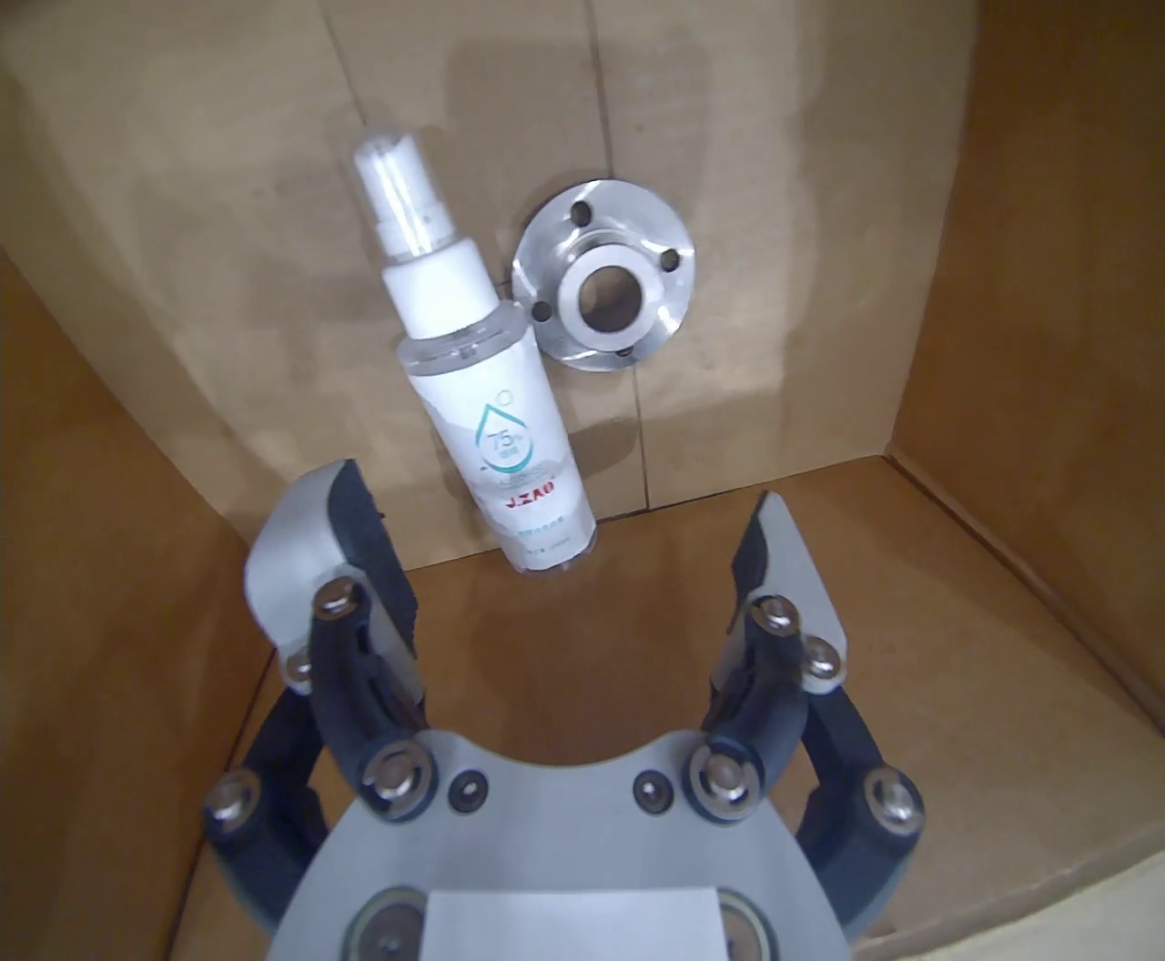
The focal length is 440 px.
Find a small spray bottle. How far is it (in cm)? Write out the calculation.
Position in the image: (471, 359)
Endpoints: (368, 140), (570, 561)
Span in the image = √((570 − 368)² + (561 − 140)²) = 467 px
True span ≈ 13.9 cm
Depth = focal length × true span ÷ span in the image = 440 × 13.9 ÷ 467 = 13.1 cm
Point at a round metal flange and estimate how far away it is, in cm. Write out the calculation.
Position in the image: (601, 228)
Endpoints: (562, 192), (648, 355)
Span in the image = √((648 − 562)² + (355 − 192)²) = 184 px
True span ≈ 5.5 cm
Depth = focal length × true span ÷ span in the image = 440 × 5.5 ÷ 184 = 13.2 cm
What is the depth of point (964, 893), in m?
0.089
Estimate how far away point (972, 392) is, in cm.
14.6
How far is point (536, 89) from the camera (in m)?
0.107
